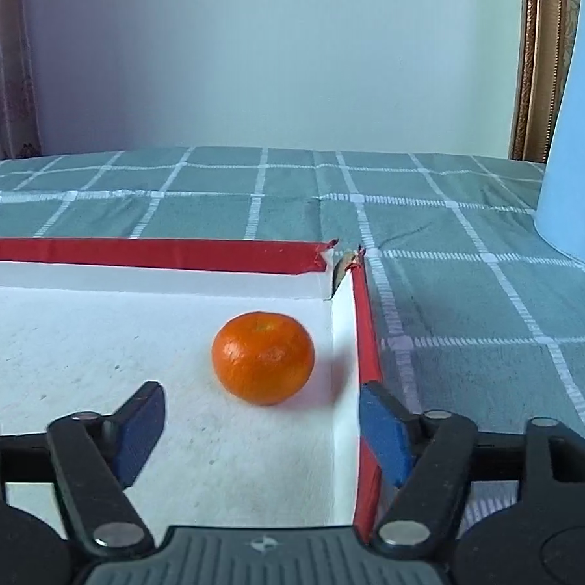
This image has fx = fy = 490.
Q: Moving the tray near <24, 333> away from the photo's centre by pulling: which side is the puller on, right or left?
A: Left
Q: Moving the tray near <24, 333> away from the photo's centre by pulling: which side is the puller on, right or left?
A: Left
